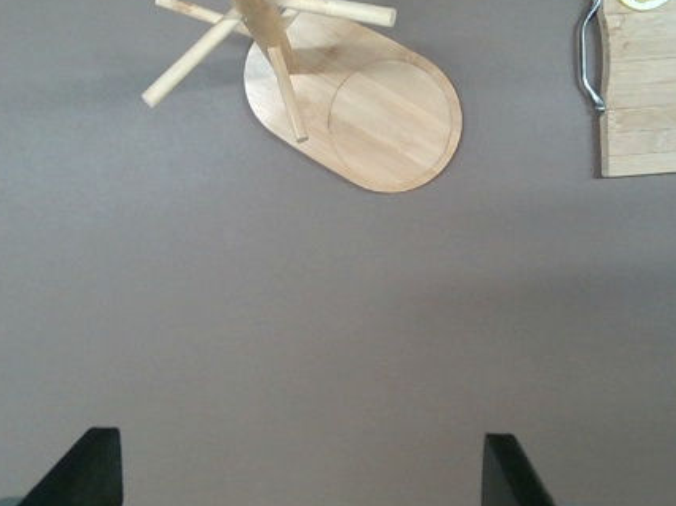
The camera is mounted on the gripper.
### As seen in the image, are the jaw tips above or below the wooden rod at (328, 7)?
below

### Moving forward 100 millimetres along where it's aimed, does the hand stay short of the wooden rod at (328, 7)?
yes

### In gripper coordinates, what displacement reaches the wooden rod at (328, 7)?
right 3 millimetres / up 172 millimetres / forward 185 millimetres

